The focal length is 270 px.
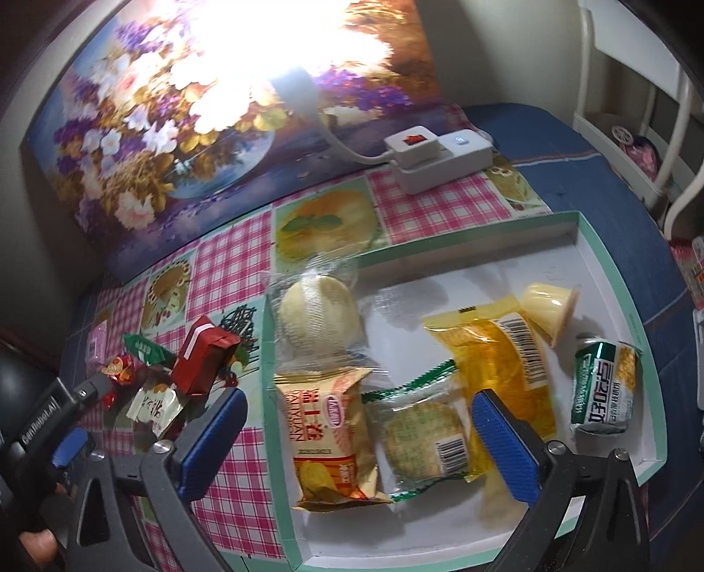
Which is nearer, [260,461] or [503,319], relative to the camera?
[503,319]

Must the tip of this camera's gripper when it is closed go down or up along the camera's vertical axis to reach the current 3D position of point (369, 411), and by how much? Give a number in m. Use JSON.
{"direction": "down", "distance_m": 0.030}

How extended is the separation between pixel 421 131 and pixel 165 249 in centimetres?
39.5

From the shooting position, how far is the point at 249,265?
0.917 feet

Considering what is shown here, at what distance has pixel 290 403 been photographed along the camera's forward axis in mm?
157

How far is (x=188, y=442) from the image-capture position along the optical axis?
6.6 cm

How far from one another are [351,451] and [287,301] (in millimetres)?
109

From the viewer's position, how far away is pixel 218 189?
29.1 cm

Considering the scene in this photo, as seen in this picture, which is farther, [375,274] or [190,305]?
[190,305]

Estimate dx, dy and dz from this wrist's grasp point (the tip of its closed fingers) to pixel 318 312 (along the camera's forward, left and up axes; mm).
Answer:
(41, 25, 35)

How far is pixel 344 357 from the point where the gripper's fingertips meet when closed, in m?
0.048

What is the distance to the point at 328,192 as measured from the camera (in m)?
0.297

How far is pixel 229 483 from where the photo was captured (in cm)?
18.6

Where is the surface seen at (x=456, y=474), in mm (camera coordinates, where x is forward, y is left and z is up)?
(134, -60, -100)

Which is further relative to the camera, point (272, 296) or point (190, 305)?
point (190, 305)

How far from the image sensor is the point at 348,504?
13.6 cm

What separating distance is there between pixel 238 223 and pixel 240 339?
0.554ft

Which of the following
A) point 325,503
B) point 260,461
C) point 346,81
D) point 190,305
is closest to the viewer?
point 325,503

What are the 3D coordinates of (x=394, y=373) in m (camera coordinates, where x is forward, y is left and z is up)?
(0.191, -0.027, -0.046)

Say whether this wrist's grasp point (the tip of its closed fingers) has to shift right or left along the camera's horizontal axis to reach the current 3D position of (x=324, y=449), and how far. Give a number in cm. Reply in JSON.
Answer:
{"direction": "left", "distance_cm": 2.0}

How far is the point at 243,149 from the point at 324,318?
243 mm

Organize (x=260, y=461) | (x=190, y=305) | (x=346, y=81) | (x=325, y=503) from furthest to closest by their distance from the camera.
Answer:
(x=190, y=305) → (x=346, y=81) → (x=260, y=461) → (x=325, y=503)

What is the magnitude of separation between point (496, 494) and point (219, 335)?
0.882 feet

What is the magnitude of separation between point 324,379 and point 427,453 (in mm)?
80

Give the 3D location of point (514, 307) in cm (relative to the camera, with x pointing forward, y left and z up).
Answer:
(16.3, -10.8, 0.2)

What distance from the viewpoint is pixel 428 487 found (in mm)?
138

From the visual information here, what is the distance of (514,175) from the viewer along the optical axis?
23.9 cm
